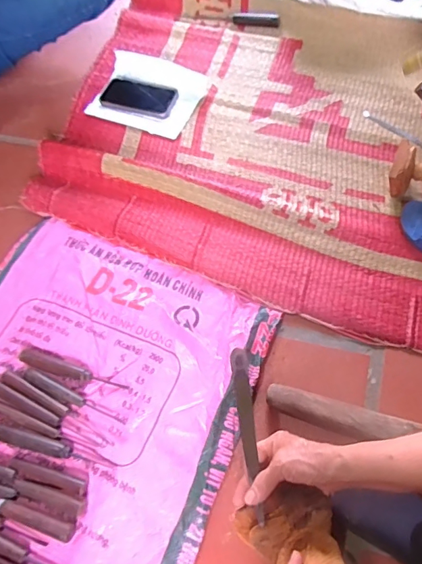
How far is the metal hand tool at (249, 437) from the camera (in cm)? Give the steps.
Opposite edges: (238, 348), (260, 525)
True size across the view ≈ 21.1 cm
Size in the image = sqrt((260 - 238)^2 + (525 - 348)^2) = 178 px
Focal length ≈ 440 px
Depth = focal length * true size / size in the image = 440 * 21.1 / 178 = 52.2 cm
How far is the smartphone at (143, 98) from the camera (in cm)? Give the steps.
Opposite edges: (103, 90), (173, 104)
True size across the view ≈ 14.6 cm
Size in the image = sqrt((173 - 103)^2 + (104 - 90)^2) = 71 px
Depth = focal length * true size / size in the image = 440 * 14.6 / 71 = 90.5 cm
